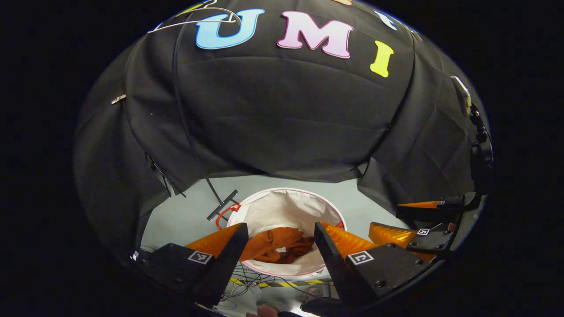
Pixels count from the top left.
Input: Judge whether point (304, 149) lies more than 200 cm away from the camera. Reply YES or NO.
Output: NO
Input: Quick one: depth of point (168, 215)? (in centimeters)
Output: Approximately 72.8 cm
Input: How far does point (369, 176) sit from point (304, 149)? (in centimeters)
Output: Approximately 67.5 cm
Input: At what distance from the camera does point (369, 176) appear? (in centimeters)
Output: Approximately 102.2 cm
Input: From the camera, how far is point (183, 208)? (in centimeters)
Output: Approximately 80.5 cm
